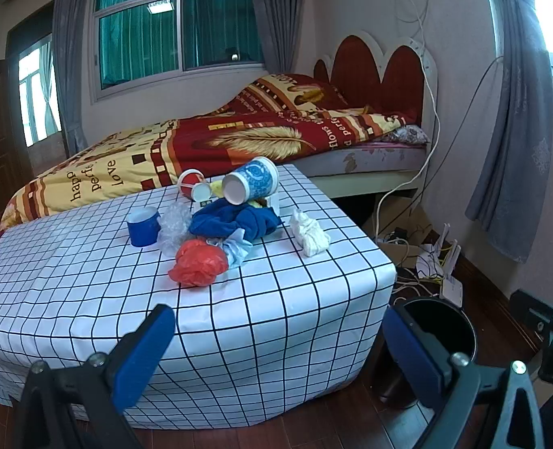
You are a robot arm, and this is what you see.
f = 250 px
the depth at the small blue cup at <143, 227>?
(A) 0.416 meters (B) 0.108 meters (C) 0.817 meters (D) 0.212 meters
(A)
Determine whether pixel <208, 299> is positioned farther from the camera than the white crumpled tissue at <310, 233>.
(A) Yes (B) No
(B)
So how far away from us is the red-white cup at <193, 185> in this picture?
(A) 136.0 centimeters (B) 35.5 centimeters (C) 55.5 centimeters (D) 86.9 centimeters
(C)
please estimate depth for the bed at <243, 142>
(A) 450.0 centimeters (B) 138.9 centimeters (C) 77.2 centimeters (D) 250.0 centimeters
(C)
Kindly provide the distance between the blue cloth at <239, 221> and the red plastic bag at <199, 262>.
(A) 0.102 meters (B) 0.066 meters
(A)
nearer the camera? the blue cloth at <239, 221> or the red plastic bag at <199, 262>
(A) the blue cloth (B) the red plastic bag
(B)
